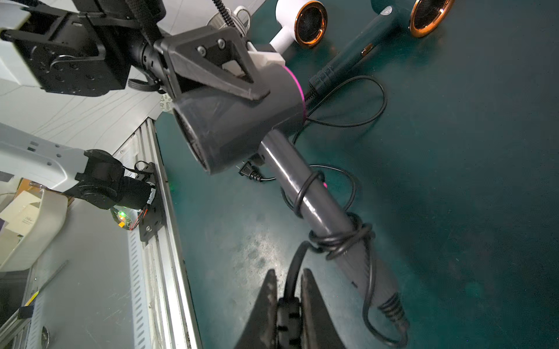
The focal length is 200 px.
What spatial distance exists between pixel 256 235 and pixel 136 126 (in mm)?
634

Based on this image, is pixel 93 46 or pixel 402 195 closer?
pixel 93 46

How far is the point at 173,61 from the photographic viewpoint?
16.7cm

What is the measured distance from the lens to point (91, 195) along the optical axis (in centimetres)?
36.9

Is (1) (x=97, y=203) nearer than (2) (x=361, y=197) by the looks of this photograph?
No

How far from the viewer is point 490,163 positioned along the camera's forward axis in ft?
0.752

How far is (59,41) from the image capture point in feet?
0.603

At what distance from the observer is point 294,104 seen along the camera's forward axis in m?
0.192

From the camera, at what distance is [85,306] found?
1.466 feet

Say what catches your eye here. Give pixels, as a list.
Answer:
- cord [339,238]

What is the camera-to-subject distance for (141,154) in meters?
0.605

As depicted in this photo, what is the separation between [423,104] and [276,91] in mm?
236

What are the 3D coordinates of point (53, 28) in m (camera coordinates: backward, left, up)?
(-0.182, 0.215, 0.122)

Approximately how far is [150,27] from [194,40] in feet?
0.214

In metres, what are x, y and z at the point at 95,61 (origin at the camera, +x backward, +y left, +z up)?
(-0.195, 0.191, 0.101)

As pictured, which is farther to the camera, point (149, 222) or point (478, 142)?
point (149, 222)

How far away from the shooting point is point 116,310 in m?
0.400

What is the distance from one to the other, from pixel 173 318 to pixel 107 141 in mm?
622
